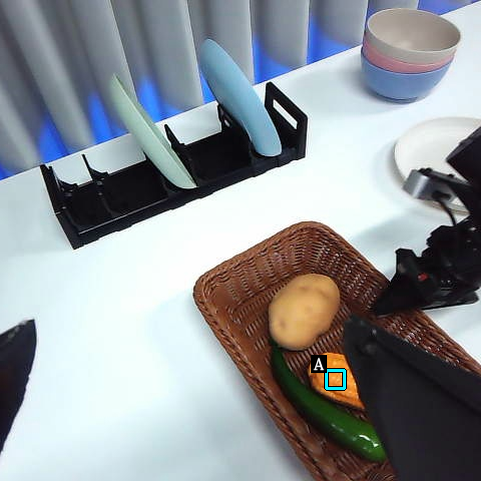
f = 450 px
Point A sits 38 centimetres from the gripper's fingertips.
